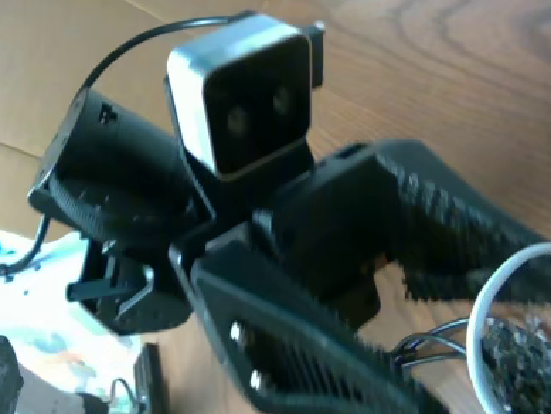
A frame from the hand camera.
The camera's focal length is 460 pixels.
Looking at the point at (191,394) and the point at (497,146), what sits nearer the lens is the point at (497,146).
Looking at the point at (349,291) and the point at (502,297), what sits nearer the lens is the point at (502,297).
Looking at the point at (319,75) and the point at (438,393), what sits nearer the lens is the point at (319,75).
The point at (240,31) is at a depth of fifteen centimetres.
The direct distance between the point at (191,394) and the point at (438,393) works out to forty-one centimetres.
